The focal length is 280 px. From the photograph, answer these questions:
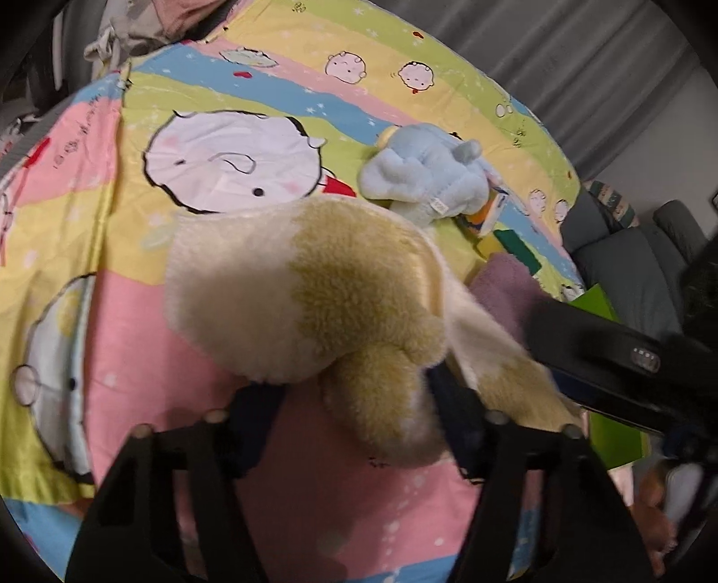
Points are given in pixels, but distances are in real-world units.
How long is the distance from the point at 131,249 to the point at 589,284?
3.504 ft

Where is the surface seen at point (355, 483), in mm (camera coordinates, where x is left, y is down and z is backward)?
(2, 83, -99)

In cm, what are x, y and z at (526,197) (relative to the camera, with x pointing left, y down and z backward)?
(-43.1, -24.9, -58.8)

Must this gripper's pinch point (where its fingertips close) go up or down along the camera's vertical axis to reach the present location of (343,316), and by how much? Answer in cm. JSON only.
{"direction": "up", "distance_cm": 2.7}

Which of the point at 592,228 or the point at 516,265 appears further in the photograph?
the point at 592,228

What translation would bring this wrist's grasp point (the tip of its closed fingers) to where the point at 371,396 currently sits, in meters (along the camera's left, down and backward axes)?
(-0.004, 0.002, 0.037)

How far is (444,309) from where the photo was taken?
4.17 inches

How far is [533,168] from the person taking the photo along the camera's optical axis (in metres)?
0.55

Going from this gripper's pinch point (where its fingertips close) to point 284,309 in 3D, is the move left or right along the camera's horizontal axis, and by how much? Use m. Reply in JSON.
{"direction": "left", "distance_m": 0.025}

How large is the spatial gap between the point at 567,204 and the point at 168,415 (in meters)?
0.94

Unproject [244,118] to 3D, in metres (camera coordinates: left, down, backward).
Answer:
(0.104, -0.159, -0.196)

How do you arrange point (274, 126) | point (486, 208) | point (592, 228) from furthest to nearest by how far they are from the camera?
point (592, 228), point (486, 208), point (274, 126)

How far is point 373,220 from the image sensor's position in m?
0.10

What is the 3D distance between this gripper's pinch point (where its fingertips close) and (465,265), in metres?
0.16

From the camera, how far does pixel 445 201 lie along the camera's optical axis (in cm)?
18.7

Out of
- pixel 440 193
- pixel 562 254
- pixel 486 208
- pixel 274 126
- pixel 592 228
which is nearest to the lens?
pixel 440 193

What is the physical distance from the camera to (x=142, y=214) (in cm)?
11.3

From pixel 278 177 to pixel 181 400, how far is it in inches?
6.30

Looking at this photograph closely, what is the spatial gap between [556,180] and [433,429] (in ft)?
2.61

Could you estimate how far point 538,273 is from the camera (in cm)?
35.6

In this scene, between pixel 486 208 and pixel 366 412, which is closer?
pixel 366 412

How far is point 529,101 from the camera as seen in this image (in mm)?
747

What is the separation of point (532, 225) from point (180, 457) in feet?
2.01

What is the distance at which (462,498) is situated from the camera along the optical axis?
0.11 metres

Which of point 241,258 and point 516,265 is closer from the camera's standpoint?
point 241,258

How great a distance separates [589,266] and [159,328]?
1.07 metres

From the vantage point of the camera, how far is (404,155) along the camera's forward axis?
195 millimetres
